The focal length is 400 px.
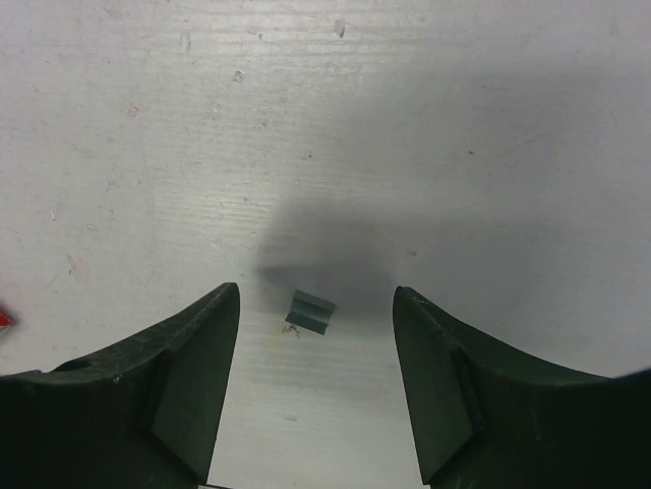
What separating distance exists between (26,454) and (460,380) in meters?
0.071

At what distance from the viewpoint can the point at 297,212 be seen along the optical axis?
0.497 ft

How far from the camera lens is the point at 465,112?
0.131 meters

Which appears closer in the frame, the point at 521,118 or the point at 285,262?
the point at 521,118

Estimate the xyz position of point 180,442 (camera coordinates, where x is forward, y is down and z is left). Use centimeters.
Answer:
(8.9, 4.4, 3.2)

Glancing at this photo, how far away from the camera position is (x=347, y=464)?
19.4cm

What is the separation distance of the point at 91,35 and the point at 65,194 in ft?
0.207

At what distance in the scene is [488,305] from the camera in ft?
0.503

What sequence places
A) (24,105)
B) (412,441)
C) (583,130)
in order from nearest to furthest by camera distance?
(583,130), (24,105), (412,441)

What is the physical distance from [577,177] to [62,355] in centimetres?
23.6

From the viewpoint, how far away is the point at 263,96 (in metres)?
0.138

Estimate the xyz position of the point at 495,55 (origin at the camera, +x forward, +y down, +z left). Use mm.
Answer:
(123, -58, -54)

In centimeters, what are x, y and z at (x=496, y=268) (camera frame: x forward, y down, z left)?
(14.8, 0.9, -6.4)

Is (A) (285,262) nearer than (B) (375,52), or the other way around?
(B) (375,52)

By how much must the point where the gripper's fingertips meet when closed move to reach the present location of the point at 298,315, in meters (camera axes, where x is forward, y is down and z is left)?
(0.016, 0.011, 0.007)

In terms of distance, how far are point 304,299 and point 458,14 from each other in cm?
11.3

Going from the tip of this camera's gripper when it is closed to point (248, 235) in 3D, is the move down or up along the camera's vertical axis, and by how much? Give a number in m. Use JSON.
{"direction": "up", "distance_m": 0.022}

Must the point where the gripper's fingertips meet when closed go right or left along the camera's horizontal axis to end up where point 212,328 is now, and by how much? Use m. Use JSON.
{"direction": "left", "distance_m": 0.029}

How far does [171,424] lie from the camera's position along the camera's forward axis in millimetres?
84

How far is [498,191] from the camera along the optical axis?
0.452 ft

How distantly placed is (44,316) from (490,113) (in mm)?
212

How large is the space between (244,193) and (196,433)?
84mm

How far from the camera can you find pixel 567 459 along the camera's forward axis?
5.2 centimetres

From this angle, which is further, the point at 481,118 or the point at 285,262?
the point at 285,262

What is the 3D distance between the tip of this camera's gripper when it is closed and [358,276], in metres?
0.019

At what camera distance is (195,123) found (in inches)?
5.70

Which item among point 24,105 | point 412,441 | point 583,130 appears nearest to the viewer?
point 583,130
